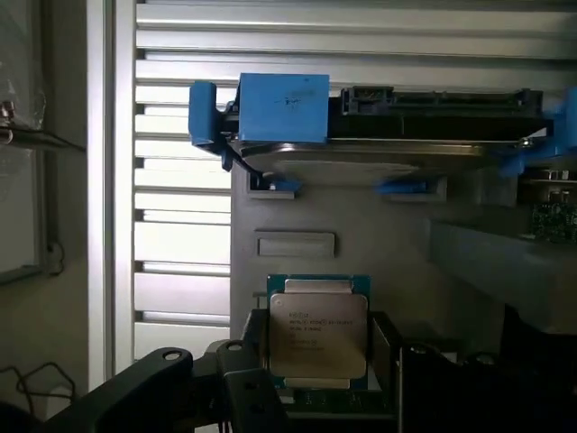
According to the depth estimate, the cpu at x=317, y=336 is 13.9 centimeters from the camera.
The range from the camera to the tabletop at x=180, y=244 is 27.1 centimeters.
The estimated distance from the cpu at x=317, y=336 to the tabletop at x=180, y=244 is 16.4 centimeters.
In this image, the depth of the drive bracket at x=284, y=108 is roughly 10.2 centimeters.
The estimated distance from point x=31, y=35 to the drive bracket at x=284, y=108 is 123.7 centimeters.
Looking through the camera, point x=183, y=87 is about 26.4 centimeters away.
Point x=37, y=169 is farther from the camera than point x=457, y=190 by 77.7 centimeters.
